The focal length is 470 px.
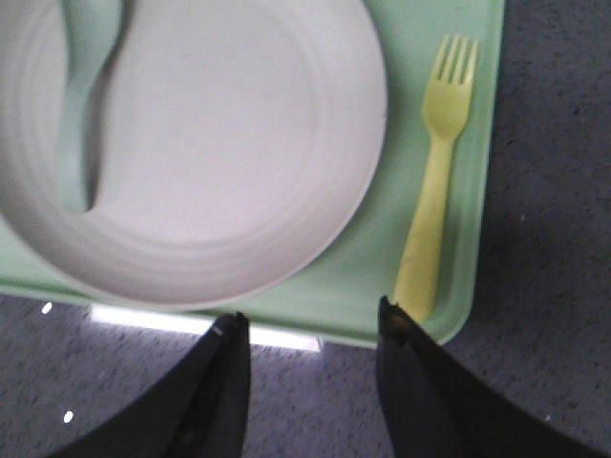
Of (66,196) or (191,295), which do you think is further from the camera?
(66,196)

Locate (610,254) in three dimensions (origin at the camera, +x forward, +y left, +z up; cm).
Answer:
(25.9, -16.8, -2.0)

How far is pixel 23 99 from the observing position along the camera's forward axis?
282 millimetres

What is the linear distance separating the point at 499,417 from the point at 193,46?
26.0cm

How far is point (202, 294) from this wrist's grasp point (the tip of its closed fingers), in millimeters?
143

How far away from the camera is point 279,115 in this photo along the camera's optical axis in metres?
0.272

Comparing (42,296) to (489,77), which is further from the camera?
(42,296)

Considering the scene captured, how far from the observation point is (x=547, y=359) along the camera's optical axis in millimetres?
260

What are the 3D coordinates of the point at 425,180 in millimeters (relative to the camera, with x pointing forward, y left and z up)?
(262, -68, 21)

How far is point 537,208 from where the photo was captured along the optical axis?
262mm

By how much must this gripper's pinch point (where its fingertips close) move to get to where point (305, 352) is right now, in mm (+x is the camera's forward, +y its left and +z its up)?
(152, 2, -45)

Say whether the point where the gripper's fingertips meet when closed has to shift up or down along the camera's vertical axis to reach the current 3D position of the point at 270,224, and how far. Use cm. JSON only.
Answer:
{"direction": "up", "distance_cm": 2.8}

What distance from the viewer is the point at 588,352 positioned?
0.258 m

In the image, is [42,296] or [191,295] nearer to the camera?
[191,295]

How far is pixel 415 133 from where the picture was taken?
0.267 m

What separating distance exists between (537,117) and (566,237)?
68 millimetres

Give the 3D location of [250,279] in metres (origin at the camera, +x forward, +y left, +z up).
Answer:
(0.249, 0.027, -0.032)

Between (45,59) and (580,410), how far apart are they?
0.364m

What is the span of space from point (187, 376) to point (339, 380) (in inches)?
7.82

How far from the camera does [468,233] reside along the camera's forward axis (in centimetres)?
25.6

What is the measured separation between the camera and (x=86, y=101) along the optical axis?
27.9 cm

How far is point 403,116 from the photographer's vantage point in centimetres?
26.8

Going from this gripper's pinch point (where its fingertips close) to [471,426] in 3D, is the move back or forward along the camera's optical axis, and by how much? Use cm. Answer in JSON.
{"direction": "back", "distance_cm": 5.0}

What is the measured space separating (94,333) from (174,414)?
23.4 centimetres

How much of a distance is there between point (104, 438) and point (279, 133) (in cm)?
22.1
